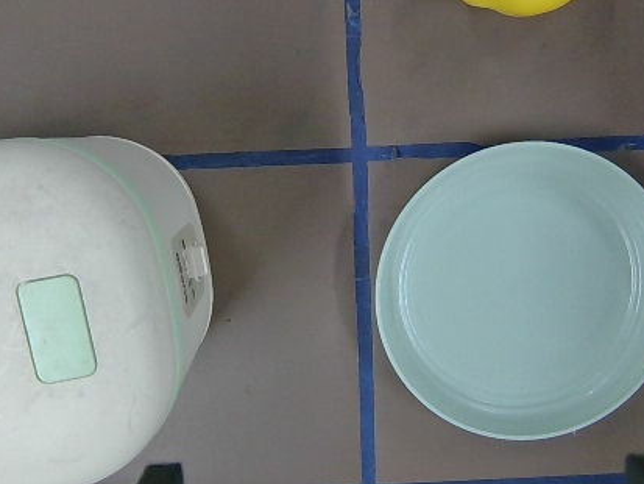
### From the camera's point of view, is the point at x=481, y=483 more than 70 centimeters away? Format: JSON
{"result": false}

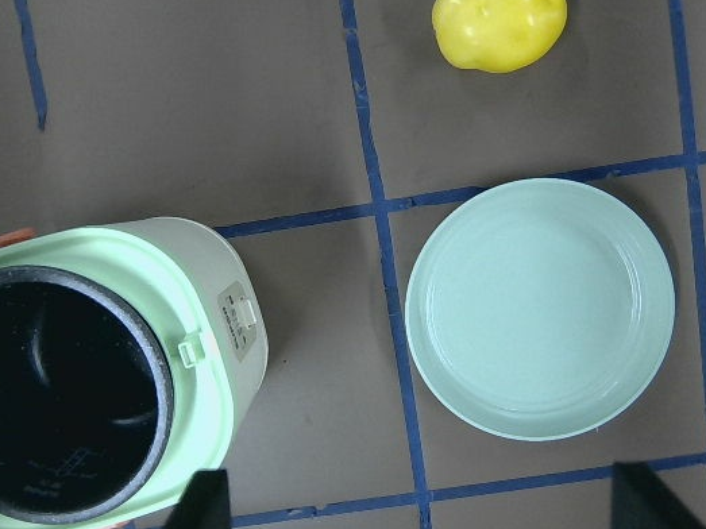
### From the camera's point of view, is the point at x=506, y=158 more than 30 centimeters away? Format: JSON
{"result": true}

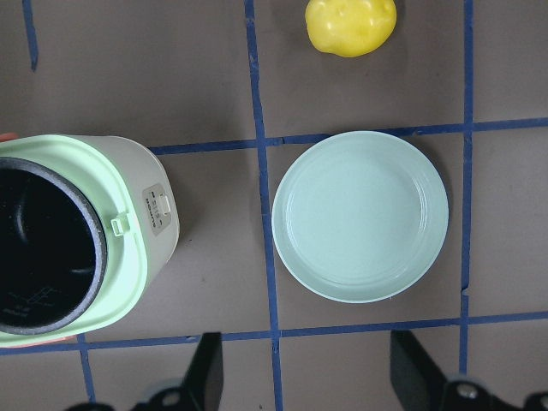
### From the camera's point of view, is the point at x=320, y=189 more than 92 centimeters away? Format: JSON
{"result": false}

